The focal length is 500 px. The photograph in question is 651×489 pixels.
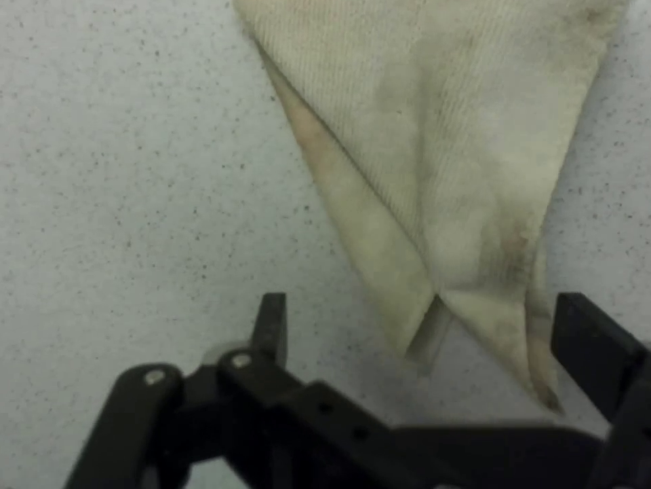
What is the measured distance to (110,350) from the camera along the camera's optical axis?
27.8cm

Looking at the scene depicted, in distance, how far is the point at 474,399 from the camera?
25.3 centimetres

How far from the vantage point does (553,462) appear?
0.284ft

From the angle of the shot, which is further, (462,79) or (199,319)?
(199,319)

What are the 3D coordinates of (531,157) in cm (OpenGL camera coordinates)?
(7.7, 3.3, -18.8)

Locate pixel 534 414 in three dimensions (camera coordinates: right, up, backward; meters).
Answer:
(0.105, -0.085, -0.251)

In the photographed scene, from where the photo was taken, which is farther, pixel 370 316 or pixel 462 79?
pixel 370 316

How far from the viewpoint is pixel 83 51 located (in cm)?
22.9

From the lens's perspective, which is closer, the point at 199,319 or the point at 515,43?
the point at 515,43

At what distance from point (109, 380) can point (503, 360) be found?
21.6cm

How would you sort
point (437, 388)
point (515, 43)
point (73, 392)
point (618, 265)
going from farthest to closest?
point (73, 392)
point (437, 388)
point (618, 265)
point (515, 43)

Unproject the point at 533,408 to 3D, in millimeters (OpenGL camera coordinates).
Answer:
(104, -82, -250)

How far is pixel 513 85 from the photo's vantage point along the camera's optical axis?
187mm

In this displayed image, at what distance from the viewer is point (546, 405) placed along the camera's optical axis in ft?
0.640

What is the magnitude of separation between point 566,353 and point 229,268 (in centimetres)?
15.9

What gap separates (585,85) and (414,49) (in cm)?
6.6

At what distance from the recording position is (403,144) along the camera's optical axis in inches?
8.55

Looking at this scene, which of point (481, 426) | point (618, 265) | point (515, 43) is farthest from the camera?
point (618, 265)

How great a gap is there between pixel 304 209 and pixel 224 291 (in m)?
0.062

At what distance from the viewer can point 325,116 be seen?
21.7 centimetres

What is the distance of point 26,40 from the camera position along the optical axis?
23.1 centimetres

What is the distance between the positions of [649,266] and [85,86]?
270 mm
